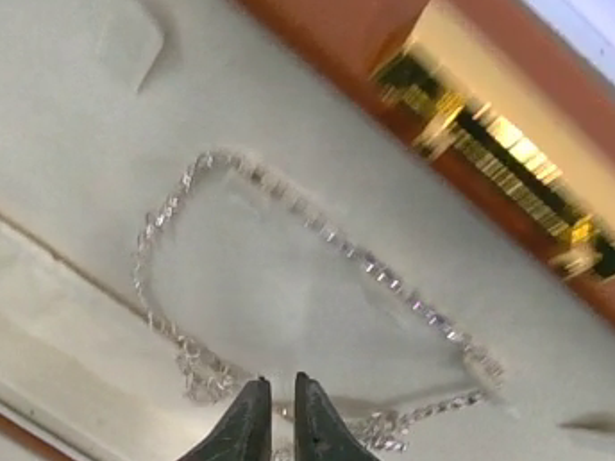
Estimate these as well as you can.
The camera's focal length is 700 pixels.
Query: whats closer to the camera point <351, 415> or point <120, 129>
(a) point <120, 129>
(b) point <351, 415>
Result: a
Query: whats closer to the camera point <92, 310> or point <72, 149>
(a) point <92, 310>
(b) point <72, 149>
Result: b
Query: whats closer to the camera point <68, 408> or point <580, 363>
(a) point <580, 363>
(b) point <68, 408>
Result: a
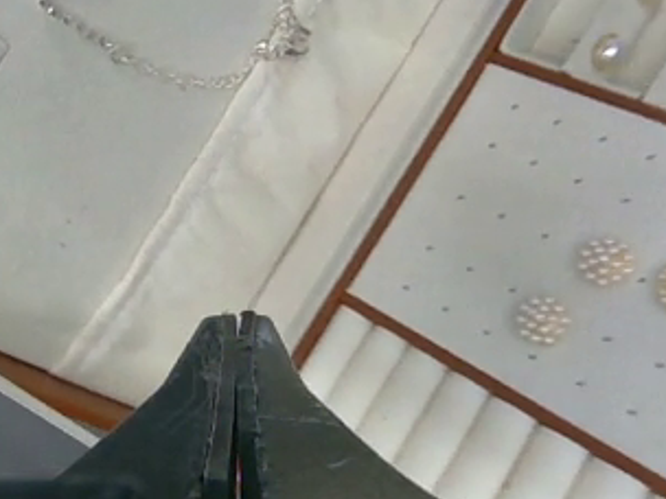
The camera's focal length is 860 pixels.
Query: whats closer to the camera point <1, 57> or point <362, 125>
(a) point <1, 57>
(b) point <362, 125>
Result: a
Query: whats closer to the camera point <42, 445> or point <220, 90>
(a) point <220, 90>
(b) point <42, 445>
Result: a
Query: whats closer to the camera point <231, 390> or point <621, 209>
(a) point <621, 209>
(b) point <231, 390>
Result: b
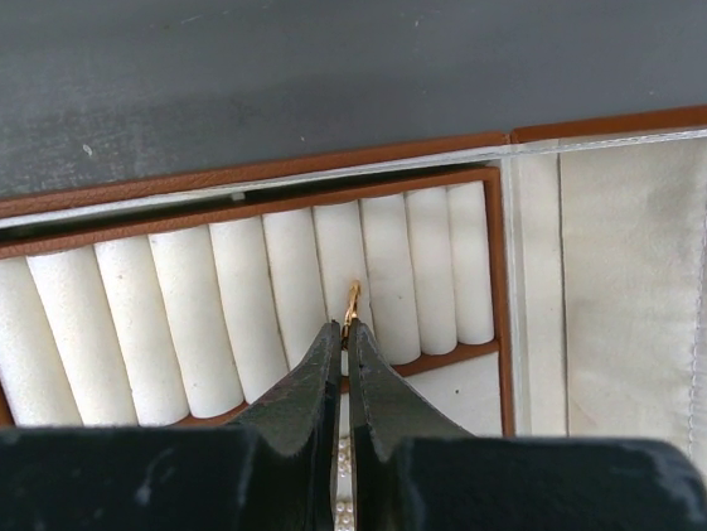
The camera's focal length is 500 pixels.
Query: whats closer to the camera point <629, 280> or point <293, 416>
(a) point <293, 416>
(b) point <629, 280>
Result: a
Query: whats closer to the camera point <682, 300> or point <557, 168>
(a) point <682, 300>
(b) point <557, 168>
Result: a
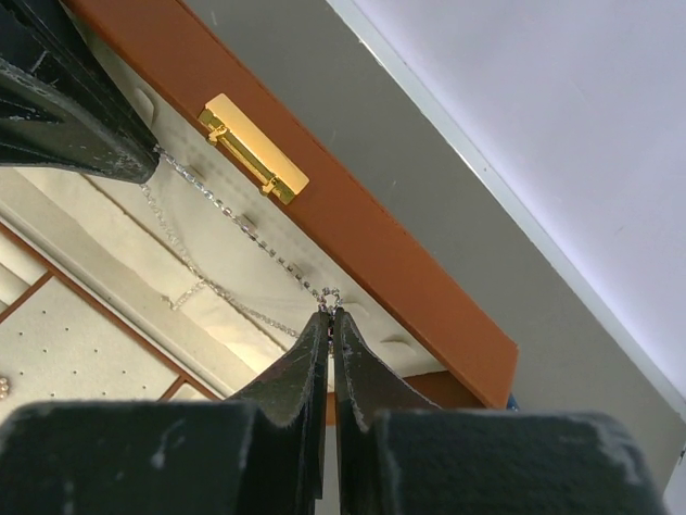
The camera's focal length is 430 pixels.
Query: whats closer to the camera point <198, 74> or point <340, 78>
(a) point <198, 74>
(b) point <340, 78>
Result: a
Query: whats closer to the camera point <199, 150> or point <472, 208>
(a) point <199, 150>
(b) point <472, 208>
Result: a
